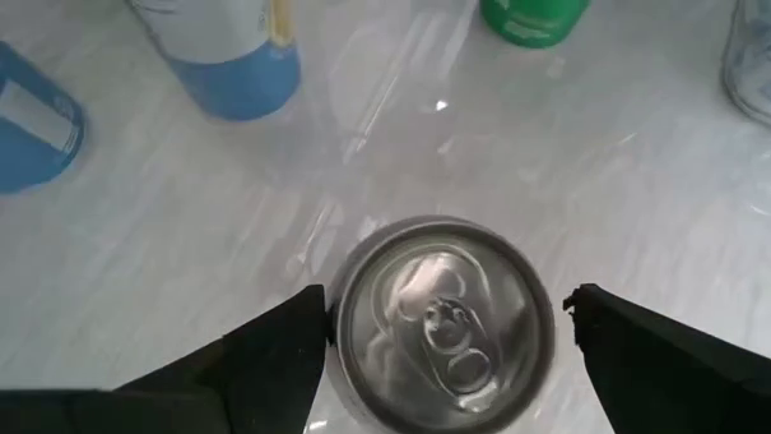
The gripper, to aim squarely at the green can located at (533,23), must move in the image up.
Measured along the approach axis, the fingertips are short of the green can located at (533,23) by 17.3 cm.
